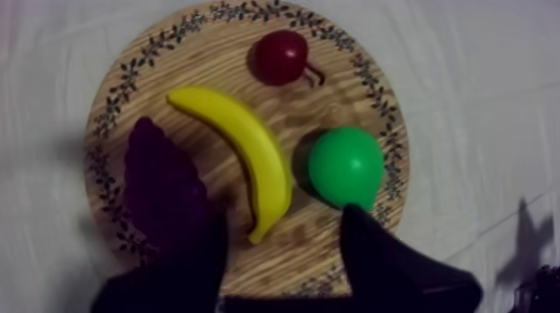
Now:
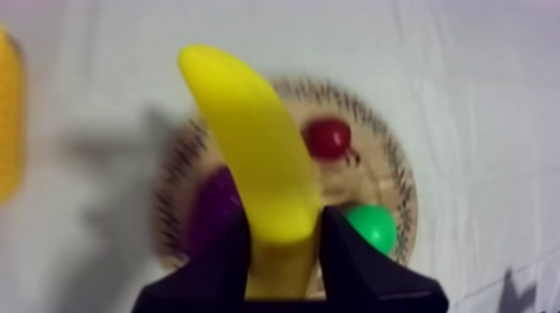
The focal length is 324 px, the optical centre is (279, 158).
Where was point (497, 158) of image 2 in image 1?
[491, 73]
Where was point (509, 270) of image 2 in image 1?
[523, 200]
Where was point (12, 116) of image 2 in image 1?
out of view
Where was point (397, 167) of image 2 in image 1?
[374, 86]
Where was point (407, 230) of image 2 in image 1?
[398, 159]
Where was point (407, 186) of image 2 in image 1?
[389, 106]
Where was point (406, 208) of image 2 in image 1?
[392, 131]
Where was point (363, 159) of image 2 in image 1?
[329, 79]
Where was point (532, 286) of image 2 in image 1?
[549, 218]
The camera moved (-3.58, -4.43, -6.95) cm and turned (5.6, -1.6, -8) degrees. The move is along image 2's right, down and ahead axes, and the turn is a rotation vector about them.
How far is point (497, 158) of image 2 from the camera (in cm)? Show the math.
In image 1: (491, 73)
Lens distortion: too large to triangulate
Depth by eye ≈ 46.7 cm
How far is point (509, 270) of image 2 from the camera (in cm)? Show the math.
In image 1: (523, 200)
Lens distortion: too large to triangulate
Depth by eye ≈ 44.8 cm
